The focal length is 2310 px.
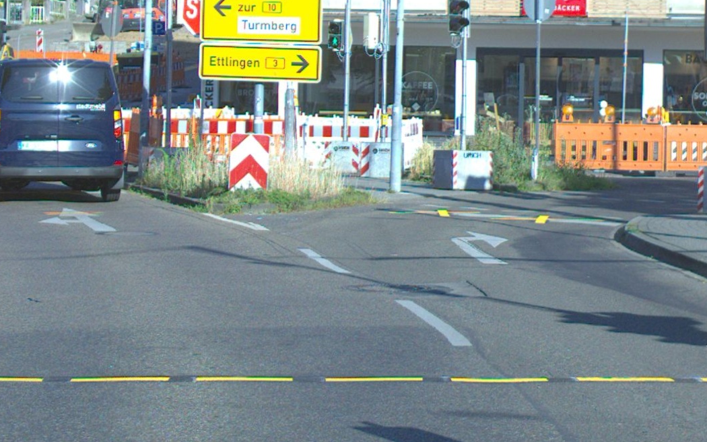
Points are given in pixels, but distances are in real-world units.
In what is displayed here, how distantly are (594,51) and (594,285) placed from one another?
33731 mm

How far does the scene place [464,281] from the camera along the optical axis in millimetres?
19102

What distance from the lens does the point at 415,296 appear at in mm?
17763

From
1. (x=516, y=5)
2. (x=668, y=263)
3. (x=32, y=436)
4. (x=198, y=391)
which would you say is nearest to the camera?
(x=32, y=436)

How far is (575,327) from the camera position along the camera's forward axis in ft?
49.9

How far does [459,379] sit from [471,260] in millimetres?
9207

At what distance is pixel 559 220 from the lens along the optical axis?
28.7 m

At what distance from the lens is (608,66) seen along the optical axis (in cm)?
5643

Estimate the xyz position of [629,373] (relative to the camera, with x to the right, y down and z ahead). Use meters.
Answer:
(1.52, 0.84, 12.79)

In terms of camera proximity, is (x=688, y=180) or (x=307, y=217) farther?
(x=688, y=180)

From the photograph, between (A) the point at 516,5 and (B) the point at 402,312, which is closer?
(B) the point at 402,312

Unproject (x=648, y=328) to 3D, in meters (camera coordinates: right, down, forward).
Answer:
(1.94, 0.70, 15.20)

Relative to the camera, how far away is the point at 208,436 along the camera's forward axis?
10.2m

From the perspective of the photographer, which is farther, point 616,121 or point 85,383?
point 616,121

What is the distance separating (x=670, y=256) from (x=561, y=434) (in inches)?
484

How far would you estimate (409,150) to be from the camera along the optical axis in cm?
4059

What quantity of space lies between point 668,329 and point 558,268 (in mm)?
5133

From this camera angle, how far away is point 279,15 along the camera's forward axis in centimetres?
3234

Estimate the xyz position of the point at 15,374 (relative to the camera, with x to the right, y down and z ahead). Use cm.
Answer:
(-186, 84, 1269)

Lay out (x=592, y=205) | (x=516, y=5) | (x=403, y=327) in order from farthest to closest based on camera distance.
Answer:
(x=516, y=5) > (x=592, y=205) > (x=403, y=327)

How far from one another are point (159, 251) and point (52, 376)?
32.7 ft

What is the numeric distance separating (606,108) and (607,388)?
42169 mm

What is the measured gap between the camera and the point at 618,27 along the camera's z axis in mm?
51669
